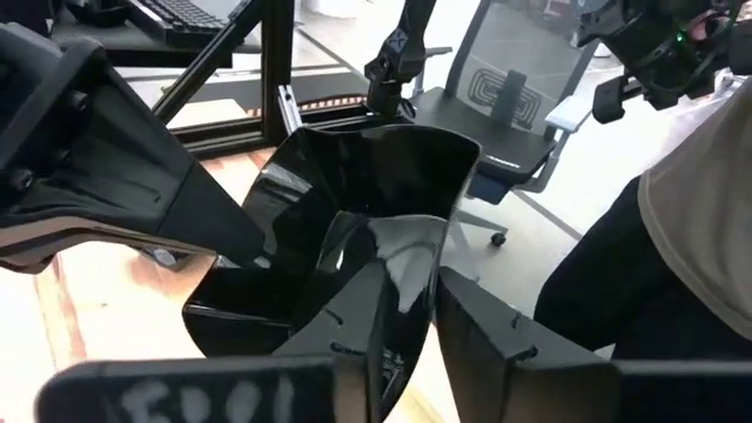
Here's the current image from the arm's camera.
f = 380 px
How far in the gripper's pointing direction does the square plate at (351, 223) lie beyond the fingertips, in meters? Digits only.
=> 0.056
